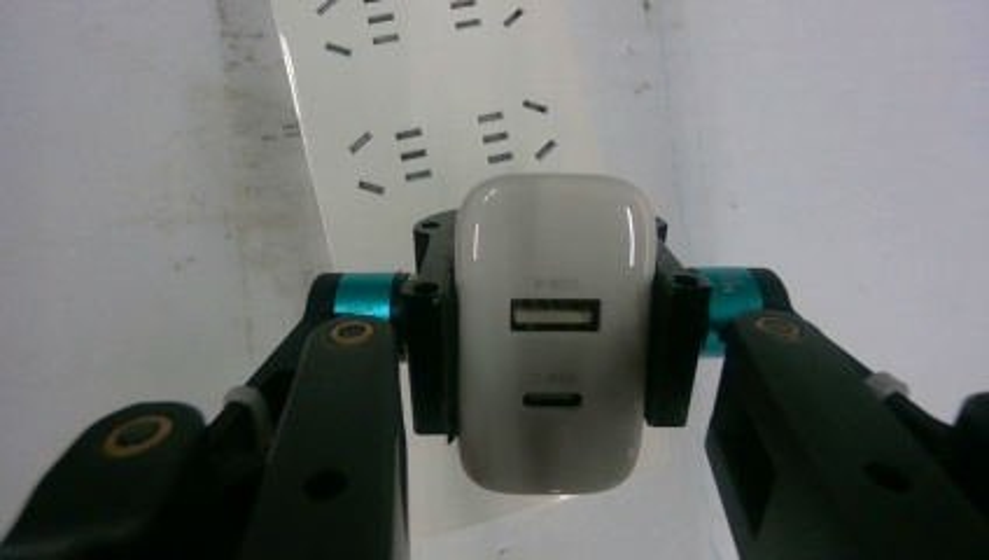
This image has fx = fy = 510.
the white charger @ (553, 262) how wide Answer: 3.4 centimetres
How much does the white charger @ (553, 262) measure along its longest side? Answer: 6.0 centimetres
